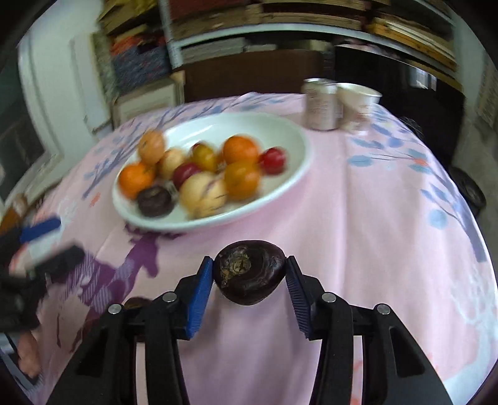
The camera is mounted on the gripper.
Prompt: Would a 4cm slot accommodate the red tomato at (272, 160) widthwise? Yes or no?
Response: yes

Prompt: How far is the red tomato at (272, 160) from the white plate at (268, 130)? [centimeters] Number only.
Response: 10.4

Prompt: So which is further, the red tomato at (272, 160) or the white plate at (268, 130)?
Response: white plate

